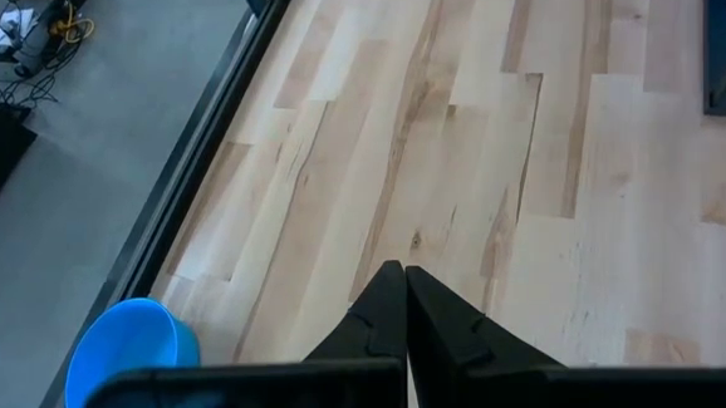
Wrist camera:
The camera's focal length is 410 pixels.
closer to camera: the point at x=37, y=45 or the point at x=199, y=304?
the point at x=199, y=304
closer to camera: the point at x=18, y=44 or the blue bowl at x=123, y=359?
the blue bowl at x=123, y=359
closer to camera: the point at x=15, y=139 or the point at x=519, y=127?
the point at x=519, y=127
closer to camera: the point at x=131, y=16 or the point at x=451, y=103?
the point at x=451, y=103
Estimate, in the real 3D scene, the distance from the point at x=18, y=44 to the blue bowl at x=123, y=359. Round it. Don't use digits.
three hundred thirteen centimetres
Estimate the real-world distance between the point at x=451, y=103 and the point at x=15, y=139. Round it. Don't use digits.
two hundred seventy-five centimetres
